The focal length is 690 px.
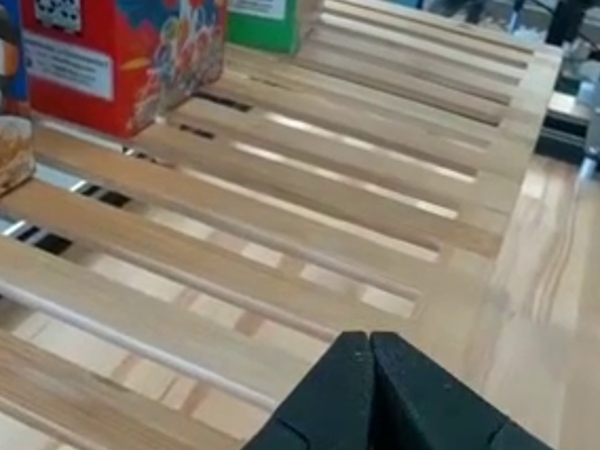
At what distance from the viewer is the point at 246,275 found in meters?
0.18

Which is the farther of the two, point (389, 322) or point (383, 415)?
point (389, 322)

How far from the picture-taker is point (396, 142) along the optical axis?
254 mm

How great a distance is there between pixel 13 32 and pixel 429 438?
153mm

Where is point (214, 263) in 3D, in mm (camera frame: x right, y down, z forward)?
(-22, 10, 181)

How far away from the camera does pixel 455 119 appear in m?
0.28

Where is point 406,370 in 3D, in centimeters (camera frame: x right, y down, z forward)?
(1.4, 1.9, 8.8)

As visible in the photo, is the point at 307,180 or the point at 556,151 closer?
the point at 307,180

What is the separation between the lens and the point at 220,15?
0.26m

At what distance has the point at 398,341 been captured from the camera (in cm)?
10.1

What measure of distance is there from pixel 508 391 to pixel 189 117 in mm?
255

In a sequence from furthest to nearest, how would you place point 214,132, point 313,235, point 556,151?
point 556,151 → point 214,132 → point 313,235

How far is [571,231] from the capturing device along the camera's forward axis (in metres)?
0.55

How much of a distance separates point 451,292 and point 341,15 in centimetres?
22.6

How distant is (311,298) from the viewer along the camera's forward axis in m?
0.17

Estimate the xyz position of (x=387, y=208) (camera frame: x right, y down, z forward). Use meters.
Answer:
(0.028, -0.005, 0.215)

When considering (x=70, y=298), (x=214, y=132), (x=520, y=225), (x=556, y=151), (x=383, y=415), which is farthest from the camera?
(x=556, y=151)

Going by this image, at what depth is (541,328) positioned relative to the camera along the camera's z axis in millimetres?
444

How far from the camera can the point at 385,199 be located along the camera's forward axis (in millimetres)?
219

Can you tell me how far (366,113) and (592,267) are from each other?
1.044 feet

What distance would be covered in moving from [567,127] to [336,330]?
60.5 cm

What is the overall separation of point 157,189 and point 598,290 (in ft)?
1.26

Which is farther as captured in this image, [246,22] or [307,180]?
[246,22]
